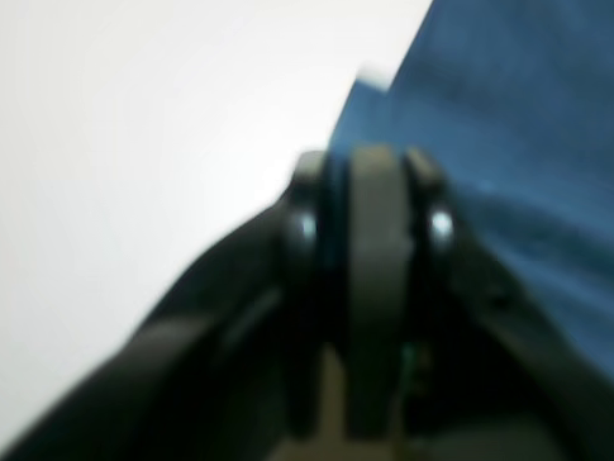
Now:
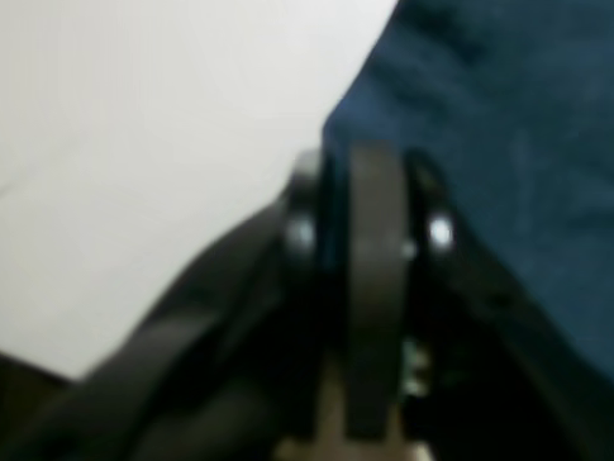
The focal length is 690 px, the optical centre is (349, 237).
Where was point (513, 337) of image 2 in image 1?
on the gripper
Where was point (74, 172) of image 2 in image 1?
out of view
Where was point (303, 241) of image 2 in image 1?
on the gripper
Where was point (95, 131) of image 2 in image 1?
out of view
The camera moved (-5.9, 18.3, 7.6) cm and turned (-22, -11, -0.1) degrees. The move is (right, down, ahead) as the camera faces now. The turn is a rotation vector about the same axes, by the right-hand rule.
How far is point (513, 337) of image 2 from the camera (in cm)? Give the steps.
In image 1: it moves with the camera, so can't triangulate
Depth ~ 8.0 cm
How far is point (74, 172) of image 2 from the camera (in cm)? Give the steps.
In image 1: out of view, so can't triangulate
Depth ~ 14.7 cm
